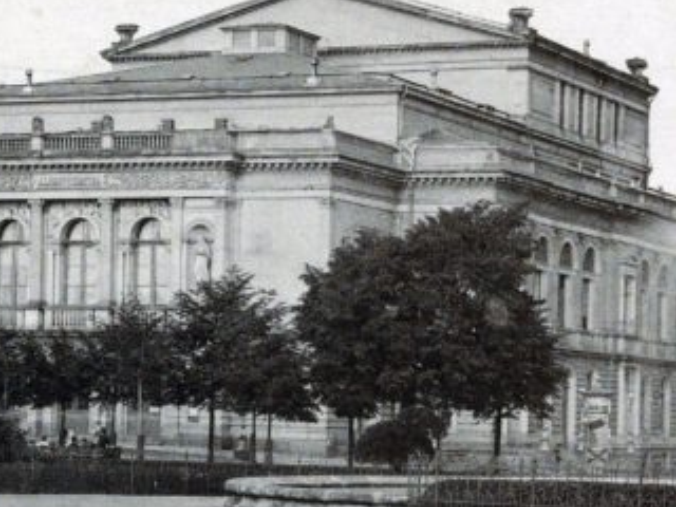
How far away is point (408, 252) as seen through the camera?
2143 inches

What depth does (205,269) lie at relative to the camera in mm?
66501

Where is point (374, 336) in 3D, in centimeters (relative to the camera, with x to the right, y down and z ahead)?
(97, 220, 5309)

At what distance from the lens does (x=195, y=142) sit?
221 ft

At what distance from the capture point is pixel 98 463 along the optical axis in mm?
44151

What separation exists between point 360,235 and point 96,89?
20.9 m

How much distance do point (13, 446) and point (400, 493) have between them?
43.4 ft

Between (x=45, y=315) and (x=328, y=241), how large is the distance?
10532 millimetres

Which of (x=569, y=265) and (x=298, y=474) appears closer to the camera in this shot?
(x=298, y=474)

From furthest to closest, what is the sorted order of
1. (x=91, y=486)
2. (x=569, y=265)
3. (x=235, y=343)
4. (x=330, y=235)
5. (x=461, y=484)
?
(x=569, y=265), (x=330, y=235), (x=235, y=343), (x=91, y=486), (x=461, y=484)

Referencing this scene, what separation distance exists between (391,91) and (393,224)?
4665 millimetres

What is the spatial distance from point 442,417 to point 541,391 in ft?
13.7

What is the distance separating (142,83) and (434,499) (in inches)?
1968

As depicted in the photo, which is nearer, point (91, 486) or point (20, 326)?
point (91, 486)

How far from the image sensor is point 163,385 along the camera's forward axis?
57.5 metres

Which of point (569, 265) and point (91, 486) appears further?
point (569, 265)

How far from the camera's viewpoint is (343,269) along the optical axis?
54346 mm

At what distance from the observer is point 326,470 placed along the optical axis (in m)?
47.3

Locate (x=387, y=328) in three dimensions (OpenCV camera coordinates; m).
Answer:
(1.31, 1.97, 53.00)

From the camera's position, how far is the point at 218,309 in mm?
56880

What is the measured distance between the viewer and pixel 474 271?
5458 centimetres

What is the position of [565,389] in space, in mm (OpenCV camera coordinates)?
(8733, 5239, 77333)

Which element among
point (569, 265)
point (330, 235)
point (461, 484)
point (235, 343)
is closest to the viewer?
point (461, 484)
